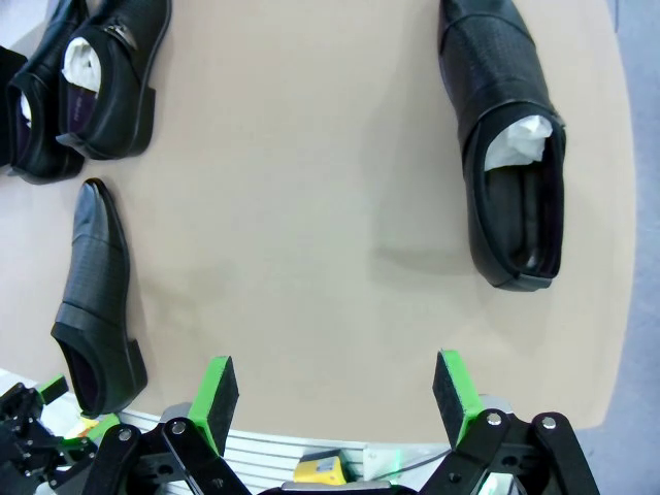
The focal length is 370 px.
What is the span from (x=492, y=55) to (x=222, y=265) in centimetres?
30.8

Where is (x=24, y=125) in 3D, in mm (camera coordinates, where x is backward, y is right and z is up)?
(-297, -341, 145)

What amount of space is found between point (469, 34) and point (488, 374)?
305mm

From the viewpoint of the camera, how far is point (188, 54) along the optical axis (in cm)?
33.2

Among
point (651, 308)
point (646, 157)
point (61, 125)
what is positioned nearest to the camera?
point (61, 125)

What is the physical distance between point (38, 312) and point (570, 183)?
71.7cm

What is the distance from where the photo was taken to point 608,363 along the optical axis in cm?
30.3

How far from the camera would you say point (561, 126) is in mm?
203

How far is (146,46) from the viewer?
306mm

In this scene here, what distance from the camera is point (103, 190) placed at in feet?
1.180

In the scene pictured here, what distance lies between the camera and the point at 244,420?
1.321 ft

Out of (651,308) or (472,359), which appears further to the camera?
(651,308)

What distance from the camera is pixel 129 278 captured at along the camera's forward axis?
0.391m

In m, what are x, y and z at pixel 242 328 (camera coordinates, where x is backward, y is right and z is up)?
(-0.377, -0.091, -0.076)

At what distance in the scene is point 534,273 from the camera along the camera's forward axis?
215 millimetres

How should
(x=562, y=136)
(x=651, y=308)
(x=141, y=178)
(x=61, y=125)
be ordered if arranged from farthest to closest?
1. (x=651, y=308)
2. (x=141, y=178)
3. (x=61, y=125)
4. (x=562, y=136)

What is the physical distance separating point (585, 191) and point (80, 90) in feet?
1.654

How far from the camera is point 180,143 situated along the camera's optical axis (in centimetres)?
35.2

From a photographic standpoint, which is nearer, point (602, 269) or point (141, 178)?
point (602, 269)

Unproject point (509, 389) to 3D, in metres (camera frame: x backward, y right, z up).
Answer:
(-0.331, 0.180, -0.134)

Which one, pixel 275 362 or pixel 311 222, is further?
pixel 275 362

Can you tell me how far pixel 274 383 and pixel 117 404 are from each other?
19.2 centimetres

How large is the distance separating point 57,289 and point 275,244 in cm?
35.7
